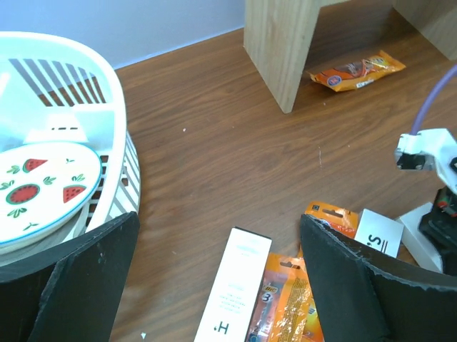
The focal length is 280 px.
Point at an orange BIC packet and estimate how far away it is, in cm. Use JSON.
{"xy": [351, 76], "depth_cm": 51.7}
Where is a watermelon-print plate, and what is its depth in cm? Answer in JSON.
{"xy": [48, 178], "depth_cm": 39.8}
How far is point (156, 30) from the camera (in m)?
0.549
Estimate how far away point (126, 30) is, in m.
0.524
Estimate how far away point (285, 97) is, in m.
0.488
